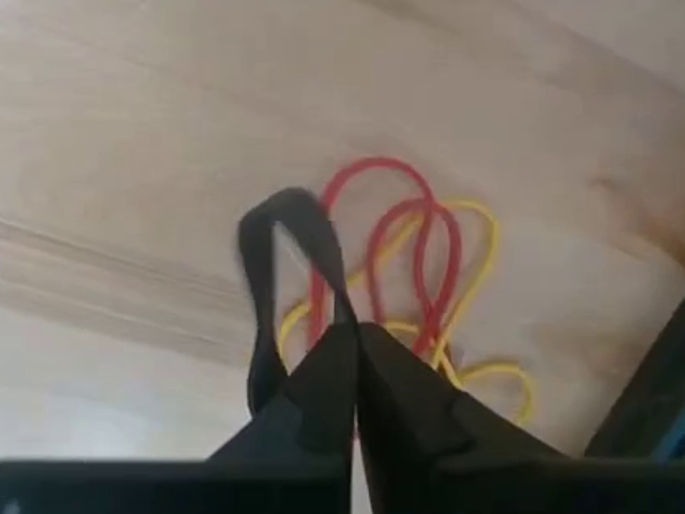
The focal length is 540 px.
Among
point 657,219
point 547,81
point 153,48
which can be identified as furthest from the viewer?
point 657,219

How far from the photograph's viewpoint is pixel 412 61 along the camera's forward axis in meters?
0.131

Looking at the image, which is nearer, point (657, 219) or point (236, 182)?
point (236, 182)

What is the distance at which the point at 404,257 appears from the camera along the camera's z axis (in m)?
0.151

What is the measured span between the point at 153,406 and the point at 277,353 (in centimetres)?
4.0

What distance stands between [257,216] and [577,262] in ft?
0.317

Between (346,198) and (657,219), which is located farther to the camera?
(657,219)

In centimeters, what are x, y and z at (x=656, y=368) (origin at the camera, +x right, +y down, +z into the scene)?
(10.3, 3.6, 18.2)

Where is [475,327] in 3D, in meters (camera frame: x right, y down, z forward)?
(0.040, 0.021, 0.165)

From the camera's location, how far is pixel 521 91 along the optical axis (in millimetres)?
139

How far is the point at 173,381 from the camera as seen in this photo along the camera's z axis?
0.152m

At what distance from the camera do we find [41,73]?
0.114 m

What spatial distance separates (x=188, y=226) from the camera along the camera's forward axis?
0.443 feet

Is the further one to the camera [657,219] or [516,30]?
[657,219]

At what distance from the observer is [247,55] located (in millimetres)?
122

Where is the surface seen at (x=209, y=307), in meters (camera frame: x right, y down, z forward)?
(-0.037, 0.014, 0.145)

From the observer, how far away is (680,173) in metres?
0.159

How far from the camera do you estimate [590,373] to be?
0.183m

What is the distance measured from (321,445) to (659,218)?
147 mm

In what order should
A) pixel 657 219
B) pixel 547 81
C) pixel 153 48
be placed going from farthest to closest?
pixel 657 219 > pixel 547 81 > pixel 153 48

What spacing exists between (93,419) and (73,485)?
0.448 feet

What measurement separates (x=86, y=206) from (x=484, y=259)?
10.9cm

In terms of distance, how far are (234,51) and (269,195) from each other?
0.117 feet
